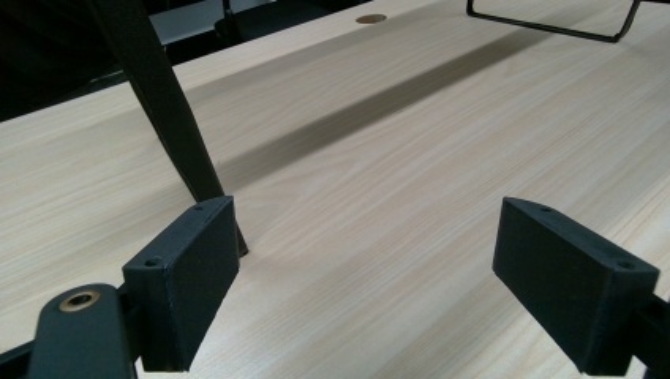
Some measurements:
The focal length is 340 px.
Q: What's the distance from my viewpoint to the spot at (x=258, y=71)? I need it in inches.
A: 16.0 inches
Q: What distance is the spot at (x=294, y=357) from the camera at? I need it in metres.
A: 0.158 metres
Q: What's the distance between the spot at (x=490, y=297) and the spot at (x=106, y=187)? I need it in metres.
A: 0.285 metres
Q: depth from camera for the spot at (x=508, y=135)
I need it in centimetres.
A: 26.7 centimetres
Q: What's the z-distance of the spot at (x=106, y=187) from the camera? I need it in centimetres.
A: 27.3 centimetres
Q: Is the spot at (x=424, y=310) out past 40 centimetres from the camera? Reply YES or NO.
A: NO
